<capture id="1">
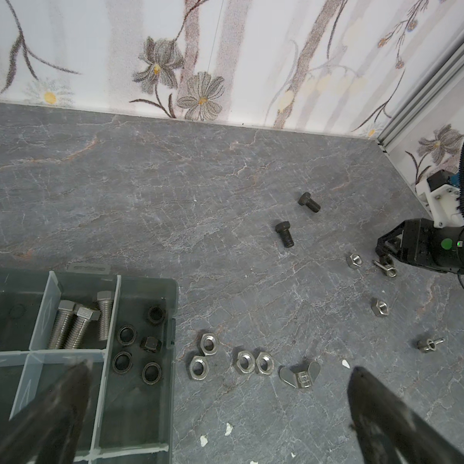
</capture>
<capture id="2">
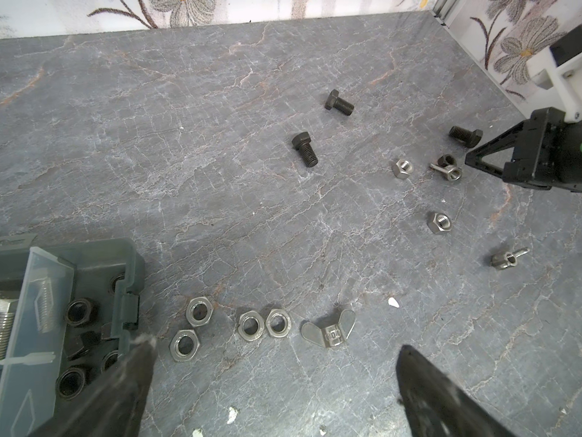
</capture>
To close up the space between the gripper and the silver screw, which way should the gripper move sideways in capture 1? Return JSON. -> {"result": "left"}
